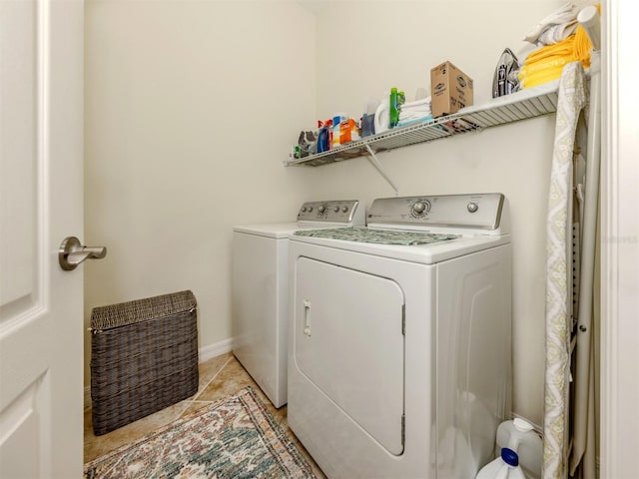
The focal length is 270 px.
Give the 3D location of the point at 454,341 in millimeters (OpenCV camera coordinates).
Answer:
(429, 324, 853)

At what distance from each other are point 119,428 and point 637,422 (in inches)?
80.0

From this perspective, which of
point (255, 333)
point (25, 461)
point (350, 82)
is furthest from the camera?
point (350, 82)

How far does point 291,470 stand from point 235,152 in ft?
6.59

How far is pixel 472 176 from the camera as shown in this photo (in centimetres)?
142

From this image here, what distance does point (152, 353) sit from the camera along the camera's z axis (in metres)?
1.50

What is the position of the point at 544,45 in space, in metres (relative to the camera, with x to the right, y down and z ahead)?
(0.90, -0.77, 1.07)

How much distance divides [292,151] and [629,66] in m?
2.07

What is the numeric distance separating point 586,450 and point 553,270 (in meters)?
0.66

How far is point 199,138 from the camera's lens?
1938mm

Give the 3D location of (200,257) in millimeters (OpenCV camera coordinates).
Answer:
(-879, 136, 1983)

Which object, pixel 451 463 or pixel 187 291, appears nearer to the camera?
pixel 451 463

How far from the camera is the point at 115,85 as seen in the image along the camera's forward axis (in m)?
1.61

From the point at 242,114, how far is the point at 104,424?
7.02 feet

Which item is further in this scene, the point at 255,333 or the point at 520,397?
the point at 255,333

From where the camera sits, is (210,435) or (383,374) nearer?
(383,374)

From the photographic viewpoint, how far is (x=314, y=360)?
1.16 metres

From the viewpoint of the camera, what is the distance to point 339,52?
225 centimetres

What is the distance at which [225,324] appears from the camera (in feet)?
6.91

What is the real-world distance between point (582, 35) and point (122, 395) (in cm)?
256

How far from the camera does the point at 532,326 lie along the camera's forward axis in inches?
48.8

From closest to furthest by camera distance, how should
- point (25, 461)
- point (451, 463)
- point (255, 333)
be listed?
point (25, 461)
point (451, 463)
point (255, 333)

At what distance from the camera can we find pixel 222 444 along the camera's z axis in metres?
1.31
